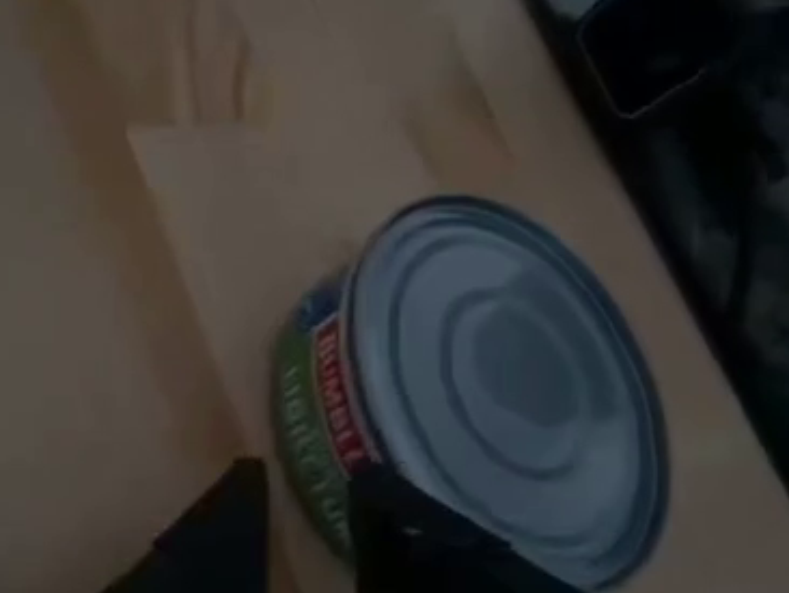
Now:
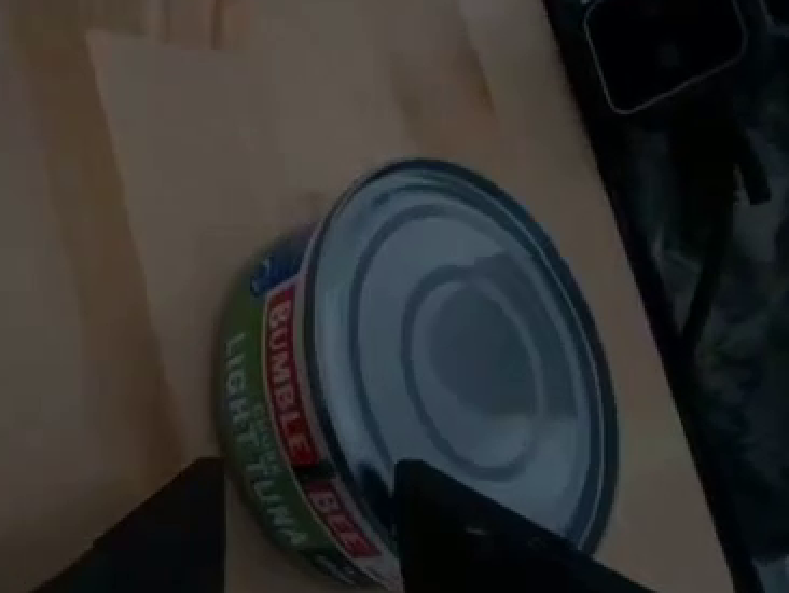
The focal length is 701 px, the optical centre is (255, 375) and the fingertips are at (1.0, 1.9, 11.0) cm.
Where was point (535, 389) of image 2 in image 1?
[576, 391]
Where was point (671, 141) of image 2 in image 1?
[680, 134]
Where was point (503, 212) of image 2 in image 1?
[524, 233]
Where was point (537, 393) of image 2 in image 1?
[579, 395]
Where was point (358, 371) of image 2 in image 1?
[403, 390]
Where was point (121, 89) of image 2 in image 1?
[164, 173]
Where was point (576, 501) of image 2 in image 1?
[633, 493]
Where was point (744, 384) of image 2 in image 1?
out of view
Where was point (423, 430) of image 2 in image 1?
[471, 439]
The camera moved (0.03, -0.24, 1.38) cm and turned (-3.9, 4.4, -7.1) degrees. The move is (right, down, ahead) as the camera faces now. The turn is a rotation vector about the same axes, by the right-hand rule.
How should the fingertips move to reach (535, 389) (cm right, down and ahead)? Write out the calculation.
Same point in image 1: (576, 391)
Lens distortion: small
Without the rotation = (576, 391) rotated by (3.9, -4.4, 7.1) degrees = (511, 379)
Parallax in x = 511 - 535 = -24 px
Pixels from centre = 511 - 255 = 256 px
Depth = (focal length * move right - pixels from centre * move ahead) / parallax = (701 * 0.03 - 256 * 1.38) / (-24) = (21.03 - 353.28) / (-24) = -332.25 / (-24) = 13.8 cm
Right of the camera = (x - centre x) * depth / focal length = (535 - 255) * 13.8 / 701 = 5.5 cm
Down from the camera = (y - centre y) * depth / focal length = (389 - 375) * 13.8 / 701 = 0.3 cm
Offset = (right, down, depth) - fingertips = (5.5, 0.3, 13.8) - (1.0, 1.9, 11.0) = (4.5, -1.6, 2.8) cm
Is that point where the fingertips would close? no
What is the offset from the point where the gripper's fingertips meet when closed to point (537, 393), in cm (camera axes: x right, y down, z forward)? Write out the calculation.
Same point in image 1: (579, 395)
Lens distortion: small
Without the rotation = (579, 395) rotated by (3.9, -4.4, 7.1) degrees = (514, 383)
Parallax in x = 514 - 537 = -23 px
Pixels from centre = 514 - 255 = 259 px
Depth = (focal length * move right - pixels from centre * move ahead) / parallax = (701 * 0.03 - 259 * 1.38) / (-23) = (21.03 - 357.42) / (-23) = -336.39 / (-23) = 14.6 cm
Right of the camera = (x - centre x) * depth / focal length = (537 - 255) * 14.6 / 701 = 5.9 cm
Down from the camera = (y - centre y) * depth / focal length = (393 - 375) * 14.6 / 701 = 0.4 cm
Offset = (right, down, depth) - fingertips = (5.9, 0.4, 14.6) - (1.0, 1.9, 11.0) = (4.9, -1.5, 3.6) cm
Is that point where the fingertips would close? no
